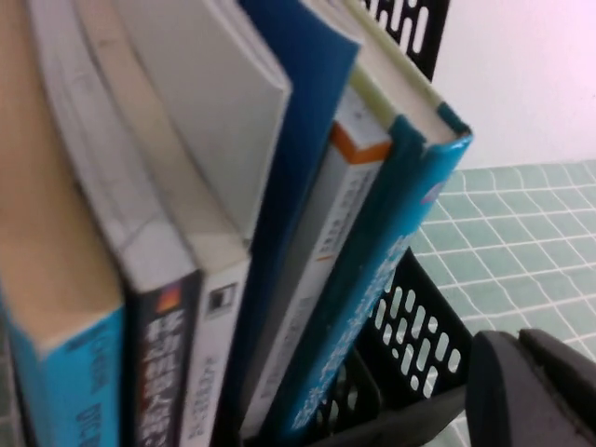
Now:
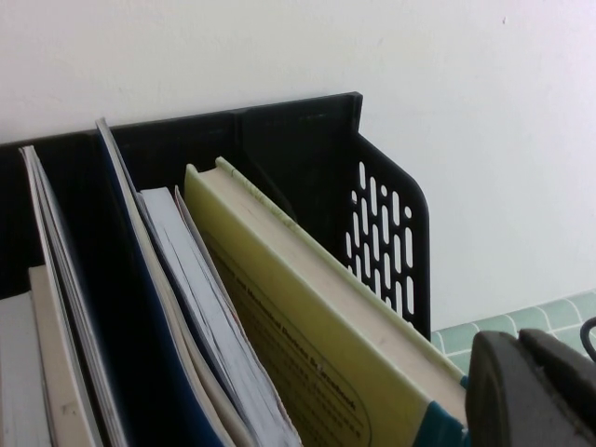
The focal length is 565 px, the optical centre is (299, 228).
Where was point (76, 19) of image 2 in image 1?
out of view
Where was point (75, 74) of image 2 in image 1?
out of view
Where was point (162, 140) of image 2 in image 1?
out of view
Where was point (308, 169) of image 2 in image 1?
out of view
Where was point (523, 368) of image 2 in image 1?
on the gripper
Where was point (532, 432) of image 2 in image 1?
on the gripper
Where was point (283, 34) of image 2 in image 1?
out of view
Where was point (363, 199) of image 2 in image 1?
out of view
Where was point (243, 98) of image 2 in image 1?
out of view
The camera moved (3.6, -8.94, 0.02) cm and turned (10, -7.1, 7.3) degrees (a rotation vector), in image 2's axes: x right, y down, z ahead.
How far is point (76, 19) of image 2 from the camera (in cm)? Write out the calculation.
Same point in image 1: out of view, so can't triangulate
Depth ≈ 30.5 cm
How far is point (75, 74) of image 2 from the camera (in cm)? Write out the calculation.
Same point in image 1: out of view, so can't triangulate
Depth ≈ 31.9 cm
